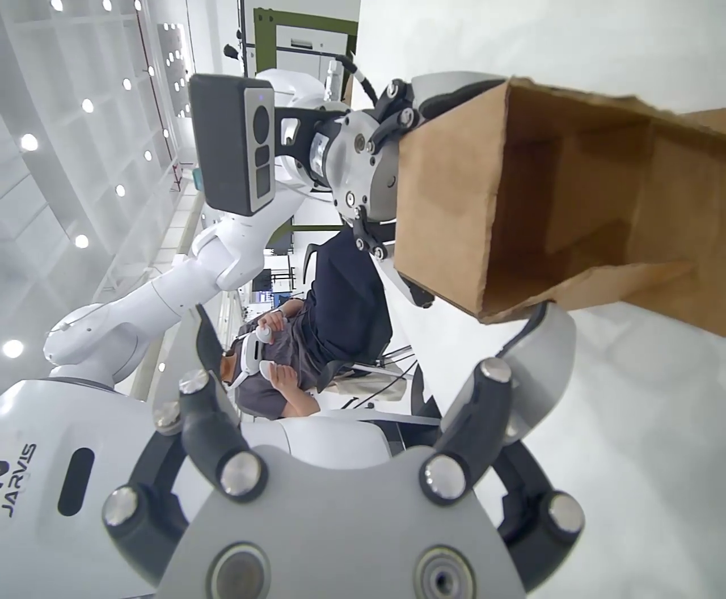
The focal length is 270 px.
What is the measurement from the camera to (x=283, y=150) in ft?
0.677

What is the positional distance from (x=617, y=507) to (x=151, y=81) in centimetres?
874.8

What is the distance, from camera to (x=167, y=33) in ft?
17.025

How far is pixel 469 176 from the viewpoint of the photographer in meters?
0.097

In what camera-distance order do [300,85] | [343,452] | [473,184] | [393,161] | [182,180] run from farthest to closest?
1. [182,180]
2. [343,452]
3. [300,85]
4. [393,161]
5. [473,184]

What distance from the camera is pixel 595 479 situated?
134 mm

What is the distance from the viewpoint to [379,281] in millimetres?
766

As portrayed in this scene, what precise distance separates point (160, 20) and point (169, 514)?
337.90 inches

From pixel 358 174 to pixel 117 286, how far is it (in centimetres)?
637.9

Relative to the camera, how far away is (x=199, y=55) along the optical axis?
5353 millimetres

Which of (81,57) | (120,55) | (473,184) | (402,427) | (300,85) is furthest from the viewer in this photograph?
(120,55)

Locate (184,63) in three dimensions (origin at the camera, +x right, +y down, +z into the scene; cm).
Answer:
(-375.1, -504.4, 559.4)

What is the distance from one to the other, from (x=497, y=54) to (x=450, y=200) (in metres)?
0.149

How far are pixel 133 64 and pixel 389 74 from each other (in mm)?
8055

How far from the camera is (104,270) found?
4.709 meters

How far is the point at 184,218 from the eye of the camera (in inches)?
236.09

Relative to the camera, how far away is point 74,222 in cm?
409.4

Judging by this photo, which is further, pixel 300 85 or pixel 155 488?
pixel 300 85

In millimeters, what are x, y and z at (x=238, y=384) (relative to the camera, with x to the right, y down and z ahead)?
(-451, 366, 1046)

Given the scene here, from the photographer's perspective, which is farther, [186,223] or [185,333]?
[186,223]

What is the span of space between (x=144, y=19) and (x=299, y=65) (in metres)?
7.019

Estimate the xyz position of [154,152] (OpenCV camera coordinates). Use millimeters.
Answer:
(-4597, -3198, 5981)

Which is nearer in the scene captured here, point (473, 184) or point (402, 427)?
point (473, 184)
